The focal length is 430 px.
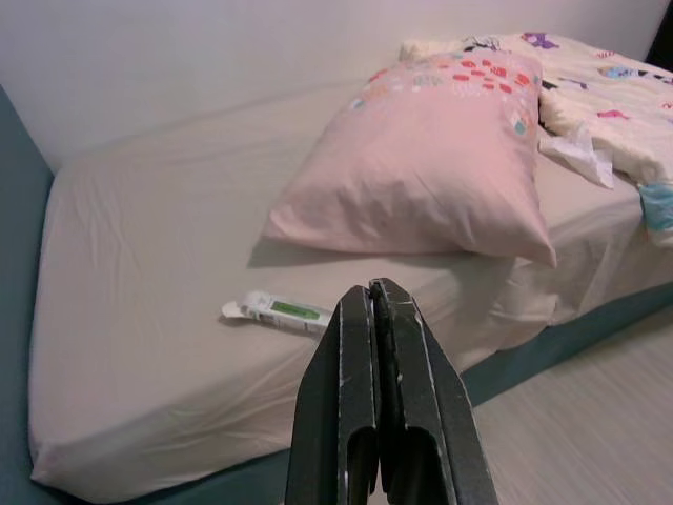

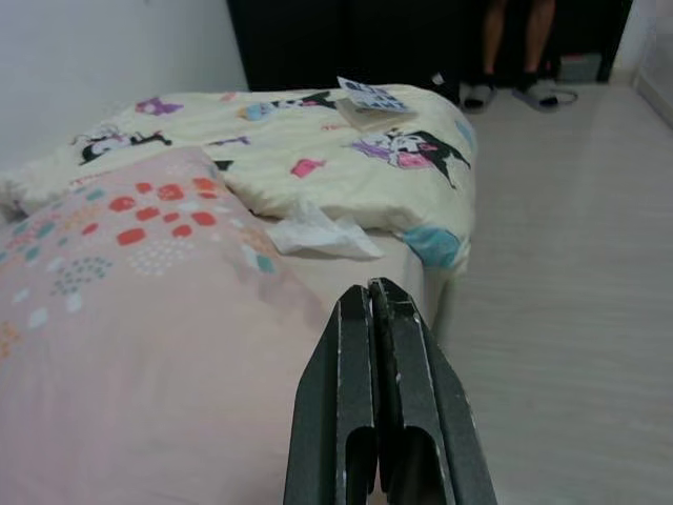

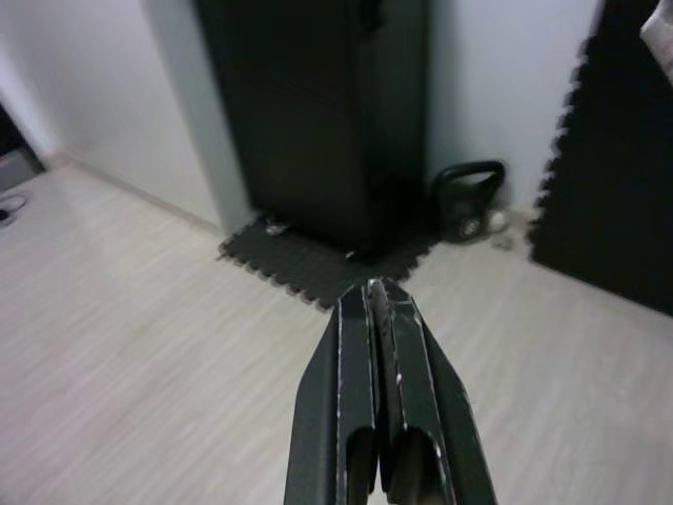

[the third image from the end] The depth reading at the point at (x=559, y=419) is 93.4 cm.
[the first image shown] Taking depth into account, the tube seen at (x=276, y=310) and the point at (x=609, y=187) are 63.0 cm apart.
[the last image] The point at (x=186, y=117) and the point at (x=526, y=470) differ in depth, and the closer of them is the point at (x=526, y=470).
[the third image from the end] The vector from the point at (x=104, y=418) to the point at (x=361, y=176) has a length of 48.7 cm.
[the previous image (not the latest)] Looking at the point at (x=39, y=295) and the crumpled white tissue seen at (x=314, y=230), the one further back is the crumpled white tissue seen at (x=314, y=230).
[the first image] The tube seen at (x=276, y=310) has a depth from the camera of 64.5 cm.
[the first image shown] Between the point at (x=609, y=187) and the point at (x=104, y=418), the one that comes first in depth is the point at (x=104, y=418).
